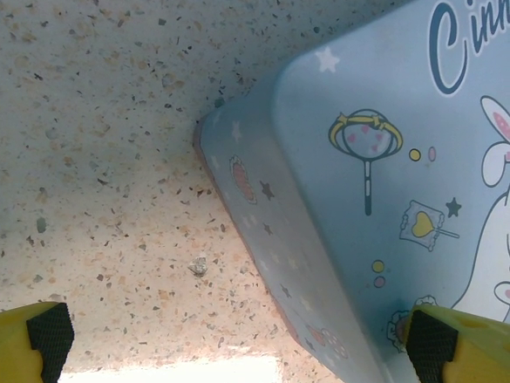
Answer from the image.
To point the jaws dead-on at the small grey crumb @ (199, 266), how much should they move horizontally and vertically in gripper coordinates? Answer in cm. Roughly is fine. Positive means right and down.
[-2, 2]

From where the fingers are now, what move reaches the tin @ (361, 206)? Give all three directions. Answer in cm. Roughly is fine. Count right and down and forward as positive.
[3, -3, 1]

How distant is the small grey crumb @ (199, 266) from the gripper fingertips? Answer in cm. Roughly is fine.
6

